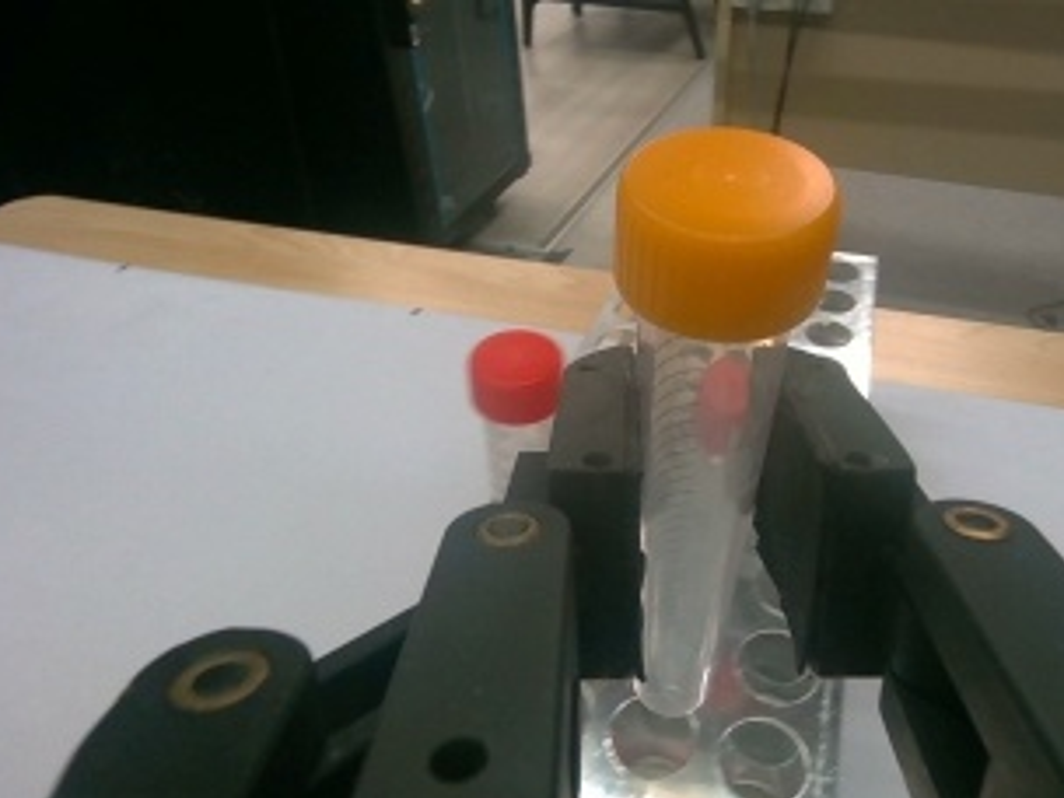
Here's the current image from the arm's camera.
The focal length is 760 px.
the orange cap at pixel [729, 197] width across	2 cm.
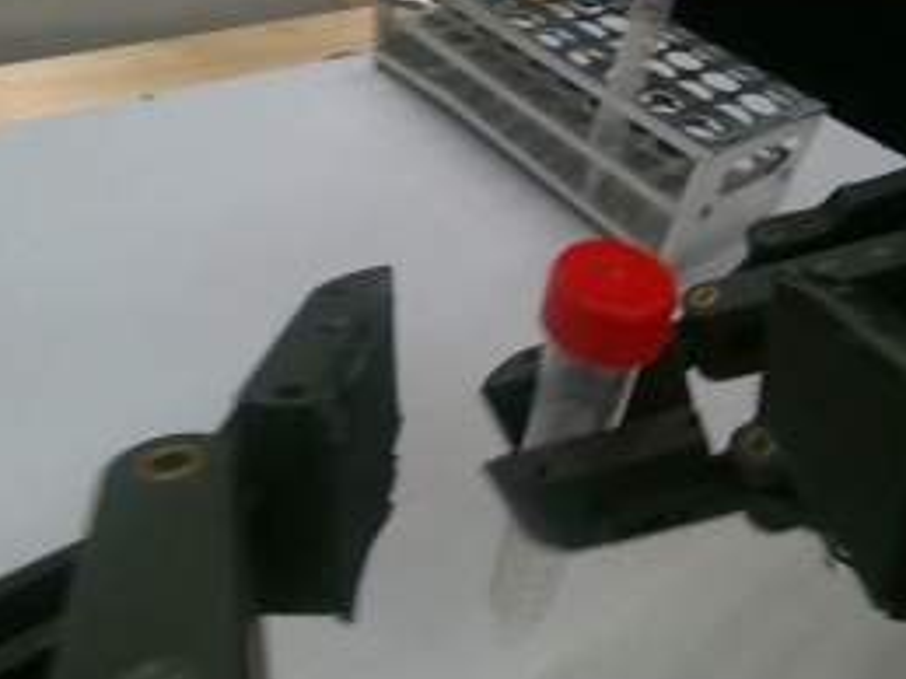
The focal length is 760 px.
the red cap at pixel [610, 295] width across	2 cm.
